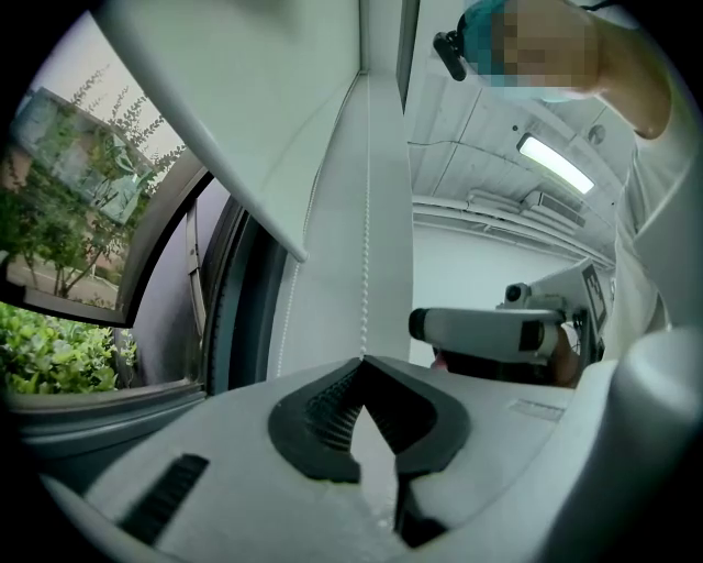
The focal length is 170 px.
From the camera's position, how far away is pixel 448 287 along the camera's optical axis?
170.9 cm

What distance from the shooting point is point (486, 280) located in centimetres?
171.7

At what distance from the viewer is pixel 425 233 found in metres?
1.847

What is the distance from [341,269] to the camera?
278mm

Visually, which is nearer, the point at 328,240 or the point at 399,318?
the point at 399,318

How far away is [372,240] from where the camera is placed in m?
0.288

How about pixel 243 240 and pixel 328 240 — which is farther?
pixel 328 240

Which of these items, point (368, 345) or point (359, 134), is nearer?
point (368, 345)

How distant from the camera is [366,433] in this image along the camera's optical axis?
19.8 cm

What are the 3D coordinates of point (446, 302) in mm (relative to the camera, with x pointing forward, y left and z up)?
(1671, -1012, -245)

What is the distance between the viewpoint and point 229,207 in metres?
0.279

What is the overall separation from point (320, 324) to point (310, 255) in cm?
12.2

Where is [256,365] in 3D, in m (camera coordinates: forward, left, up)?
(0.213, 0.148, -0.129)

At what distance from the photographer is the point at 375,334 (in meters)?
0.247

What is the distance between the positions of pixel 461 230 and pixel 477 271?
0.535 meters

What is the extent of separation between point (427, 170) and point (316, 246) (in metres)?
1.829

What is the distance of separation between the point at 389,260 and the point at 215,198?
16.08 inches
